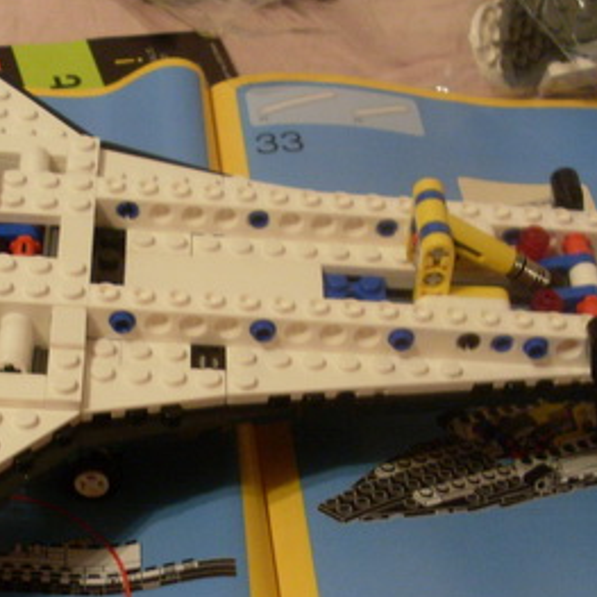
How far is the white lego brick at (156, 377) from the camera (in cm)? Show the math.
Edge pixels: (86, 374), (226, 378)
Actual size ≈ 3.2 cm
Size in the image = √((226 − 86)² + (378 − 374)²) = 140 px
Focal length ≈ 1590 px
Depth = focal length × actual size ÷ size in the image = 1590 × 3.2 ÷ 140 = 36.3 cm
